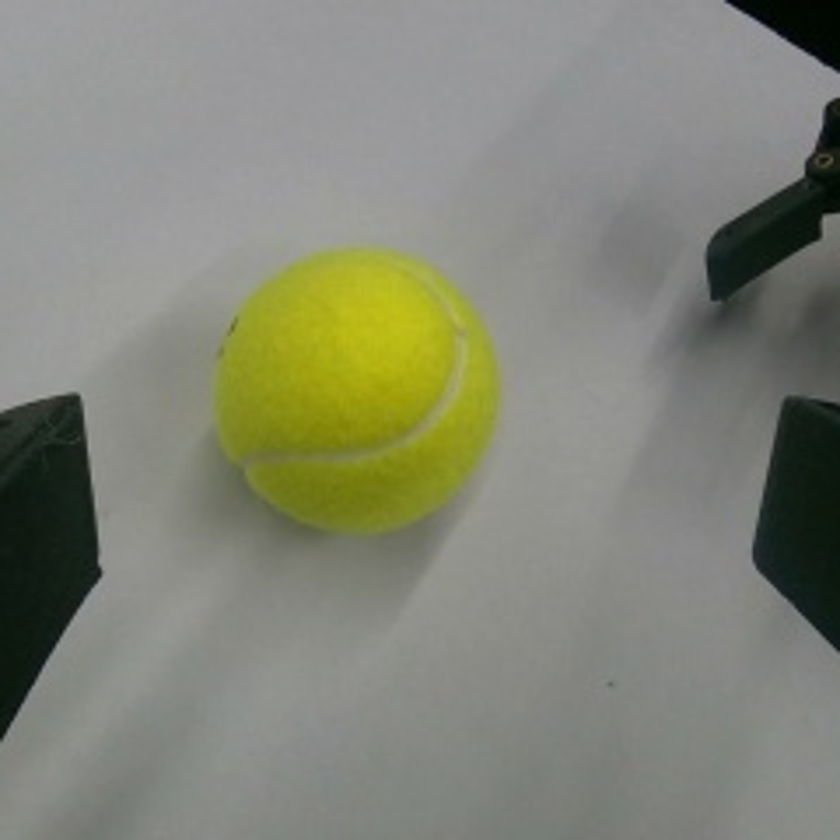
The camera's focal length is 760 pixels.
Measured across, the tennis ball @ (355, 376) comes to 6 cm.
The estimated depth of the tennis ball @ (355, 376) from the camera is 15 cm.
